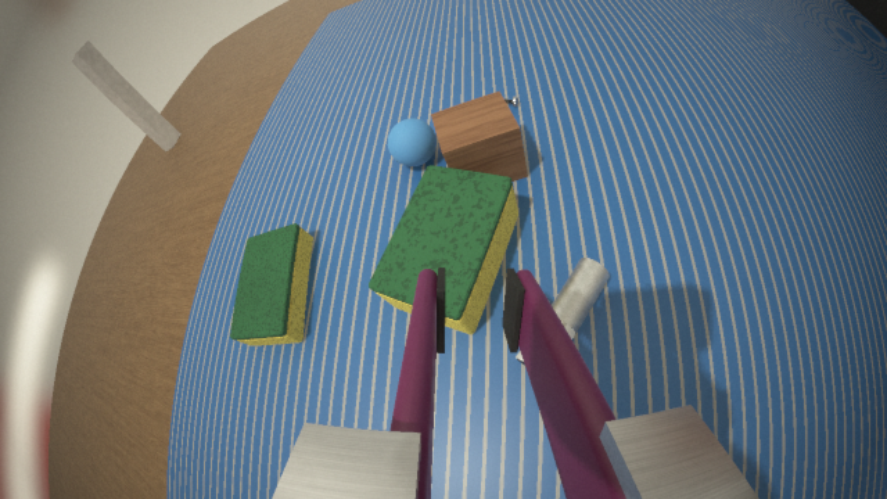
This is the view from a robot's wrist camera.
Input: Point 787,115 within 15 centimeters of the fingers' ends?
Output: Nope.
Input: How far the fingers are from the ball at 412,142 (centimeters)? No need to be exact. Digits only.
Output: 18
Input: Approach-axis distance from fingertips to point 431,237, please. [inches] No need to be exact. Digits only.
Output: 4
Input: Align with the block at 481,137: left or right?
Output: right
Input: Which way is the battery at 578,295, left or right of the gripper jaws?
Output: right
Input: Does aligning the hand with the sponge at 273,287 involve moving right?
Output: Nope.
